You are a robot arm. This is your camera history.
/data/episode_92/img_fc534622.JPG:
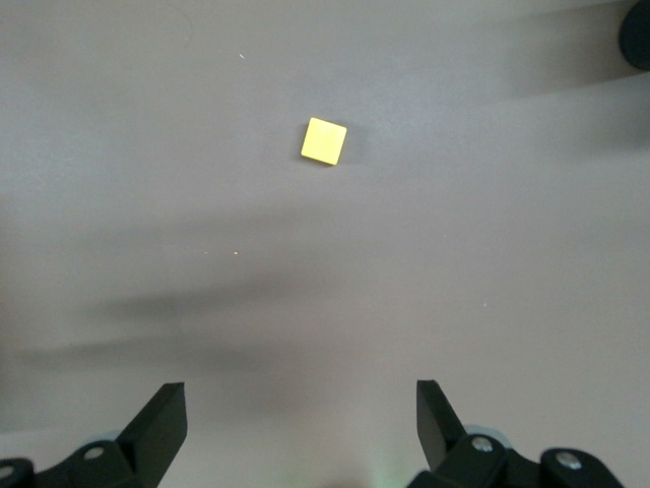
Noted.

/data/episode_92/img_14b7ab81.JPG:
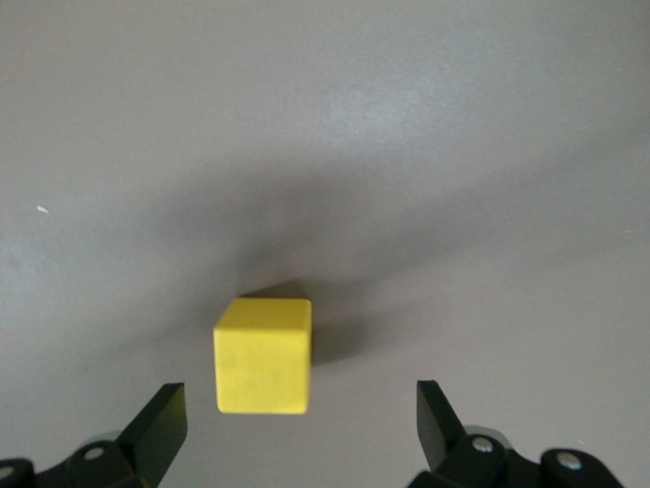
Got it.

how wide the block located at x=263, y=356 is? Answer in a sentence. I'd estimate 52 millimetres.
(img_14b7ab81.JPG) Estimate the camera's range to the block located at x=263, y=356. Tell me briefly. Looks like 208 millimetres.
